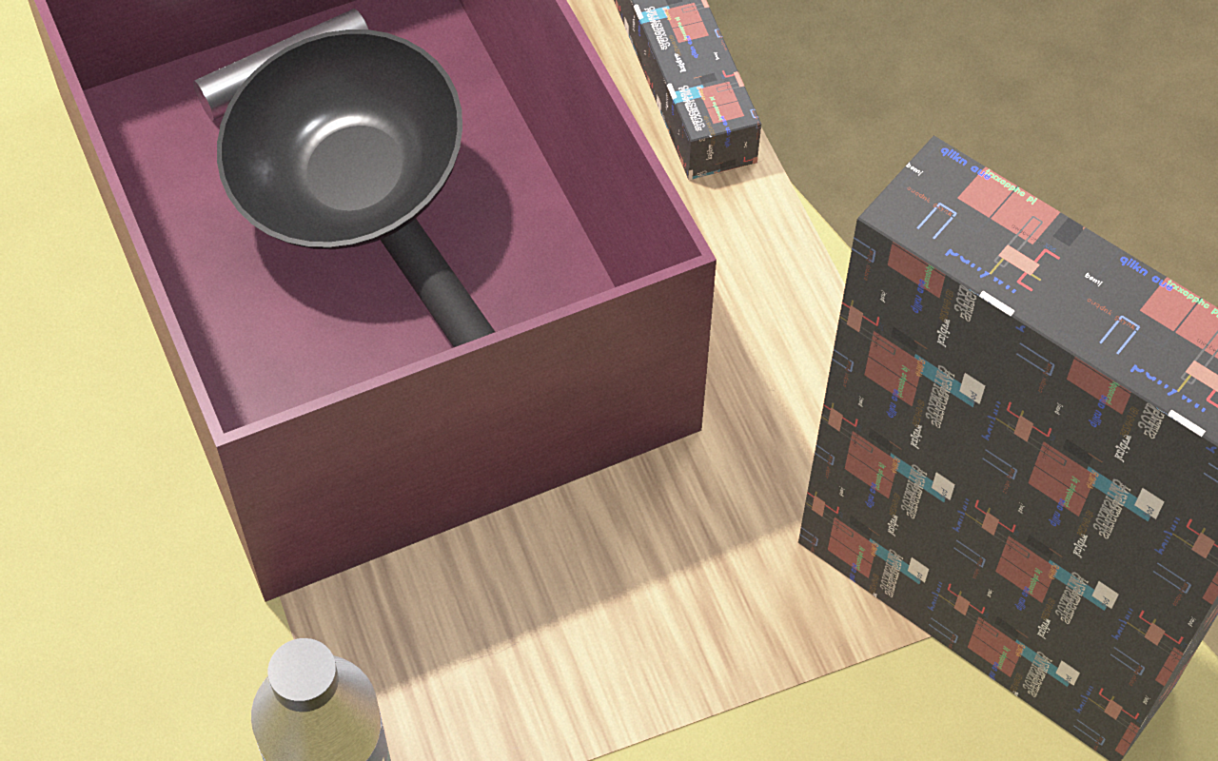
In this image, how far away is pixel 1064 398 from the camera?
88.3 centimetres

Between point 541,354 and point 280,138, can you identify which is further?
point 280,138

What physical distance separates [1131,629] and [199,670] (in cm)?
47.9

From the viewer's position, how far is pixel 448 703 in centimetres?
110.3

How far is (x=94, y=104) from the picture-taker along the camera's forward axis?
1303 mm

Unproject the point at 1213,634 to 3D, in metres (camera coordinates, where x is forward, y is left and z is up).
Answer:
(2.092, -0.600, -0.252)

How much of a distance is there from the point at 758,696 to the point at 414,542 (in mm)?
205

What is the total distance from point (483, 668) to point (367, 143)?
330 mm

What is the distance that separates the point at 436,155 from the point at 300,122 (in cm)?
9.0

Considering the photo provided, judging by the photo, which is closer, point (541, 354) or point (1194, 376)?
point (1194, 376)

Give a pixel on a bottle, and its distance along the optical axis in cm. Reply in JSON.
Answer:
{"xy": [317, 708], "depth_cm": 93.9}

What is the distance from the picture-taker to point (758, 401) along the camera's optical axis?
1.199 m

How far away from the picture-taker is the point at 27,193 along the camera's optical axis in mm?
1273

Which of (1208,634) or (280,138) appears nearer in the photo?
(280,138)

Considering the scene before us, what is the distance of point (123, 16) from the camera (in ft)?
4.172

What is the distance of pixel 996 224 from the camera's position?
2.919 feet

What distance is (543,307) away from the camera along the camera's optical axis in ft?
4.026

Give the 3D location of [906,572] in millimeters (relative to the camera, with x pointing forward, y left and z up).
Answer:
(1090, -154, -99)
